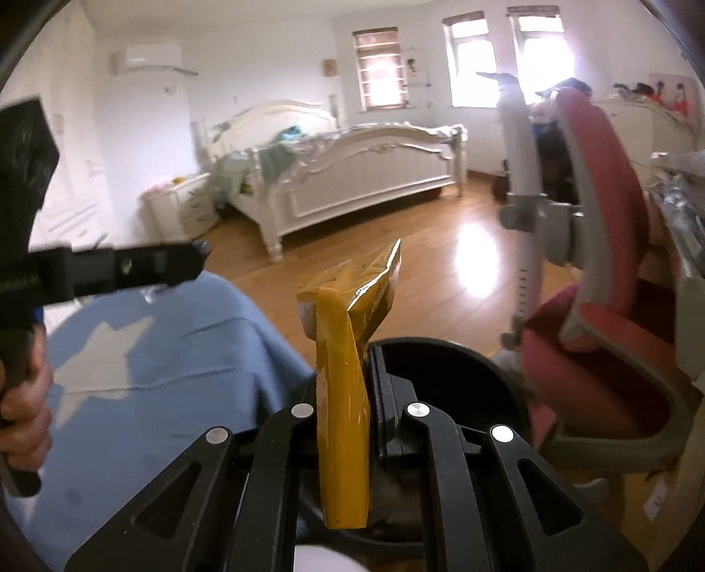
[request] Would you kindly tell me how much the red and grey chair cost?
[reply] I'm sorry, but the chair's price can't be determined from this photo.
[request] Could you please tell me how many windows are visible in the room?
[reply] There are three windows visible in the room.
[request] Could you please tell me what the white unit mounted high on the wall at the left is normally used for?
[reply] It looks like an air conditioner, which is normally used to cool or heat a room.
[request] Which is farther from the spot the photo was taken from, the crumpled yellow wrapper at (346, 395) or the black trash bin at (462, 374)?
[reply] black trash bin
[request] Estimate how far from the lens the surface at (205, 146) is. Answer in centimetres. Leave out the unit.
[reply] 254.3
